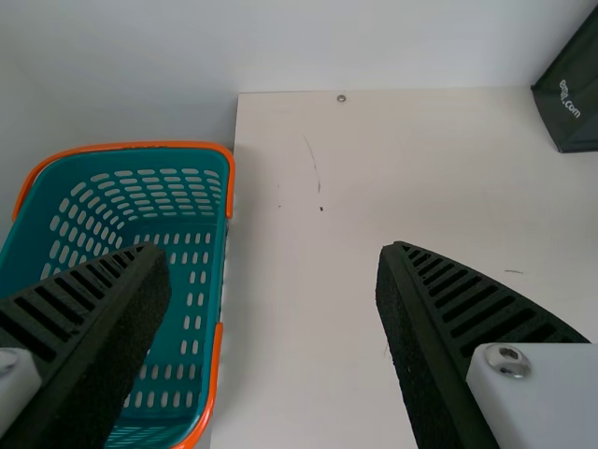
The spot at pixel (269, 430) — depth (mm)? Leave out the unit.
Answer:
379
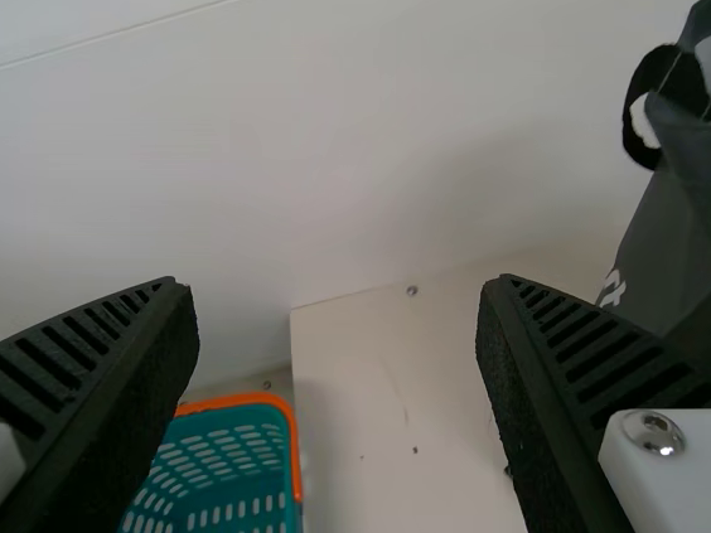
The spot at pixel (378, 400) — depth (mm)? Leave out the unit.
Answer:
581
